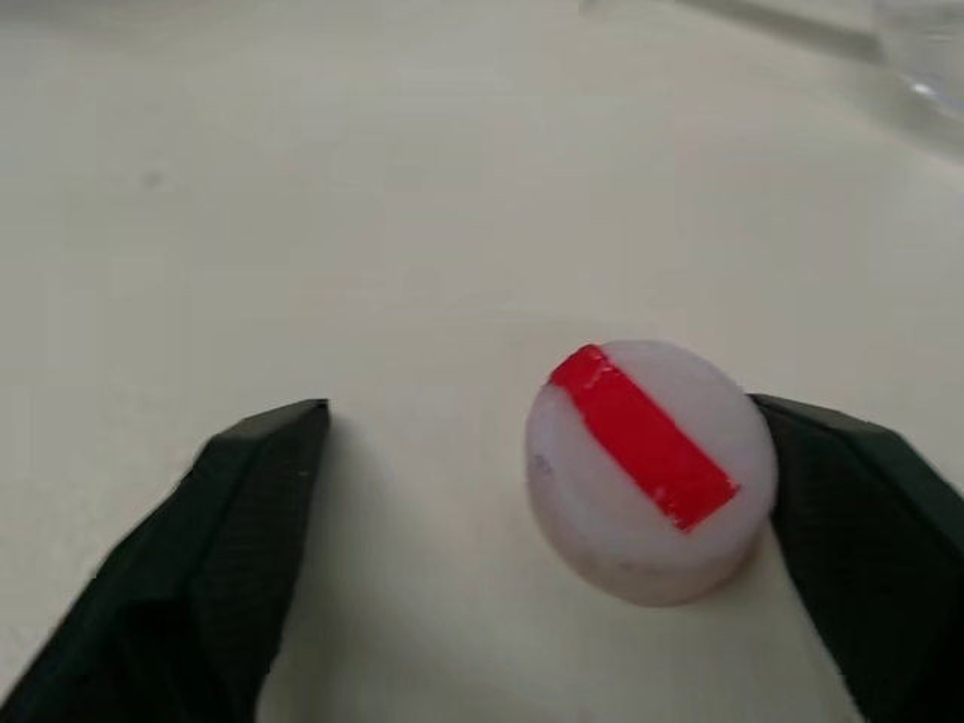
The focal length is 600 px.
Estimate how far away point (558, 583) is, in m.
0.090
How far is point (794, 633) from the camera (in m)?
0.084
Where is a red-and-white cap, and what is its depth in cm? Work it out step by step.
Position in the image: (651, 467)
Edge pixels: (552, 373), (740, 562)
Size in the image = √((740 - 552)² + (562 - 373)²) = 267 px
Physical size ≈ 3.5 cm
Depth = focal length × physical size / size in the image = 600 × 3.5 / 267 = 7.9 cm
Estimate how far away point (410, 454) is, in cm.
10.0
